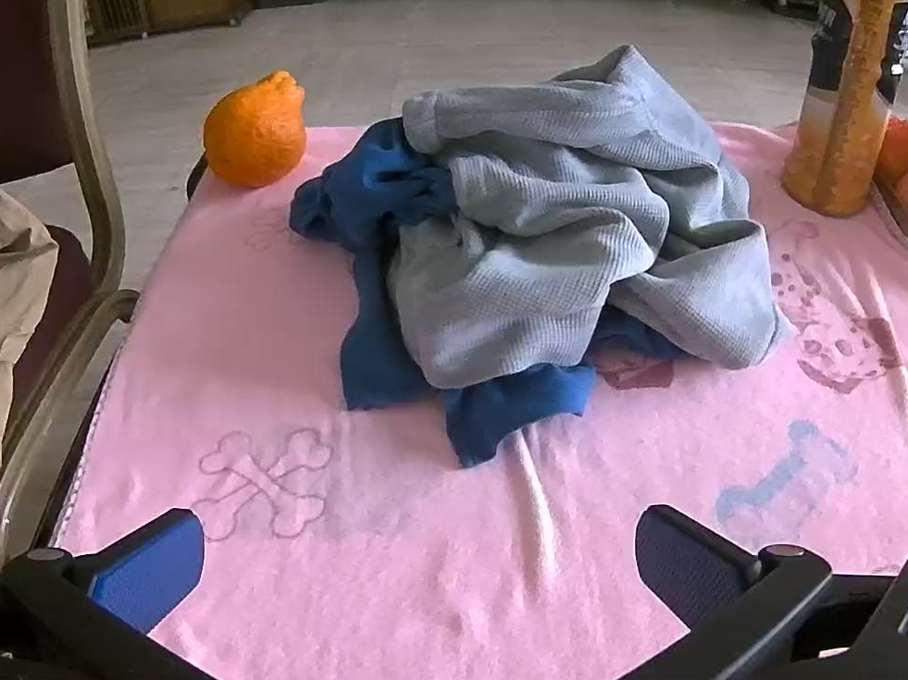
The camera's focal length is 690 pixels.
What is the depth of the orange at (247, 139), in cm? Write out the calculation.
Physical span ≈ 9.3 cm
Edge pixels: (206, 158), (301, 115)
Apparent span = √((301 - 206)² + (158 - 115)²) = 104 px
Distance = focal length · physical span / apparent span = 690 · 9.3 / 104 = 61.7 cm
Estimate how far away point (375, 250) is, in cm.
49.7
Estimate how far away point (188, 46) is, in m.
1.996
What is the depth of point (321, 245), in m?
0.546
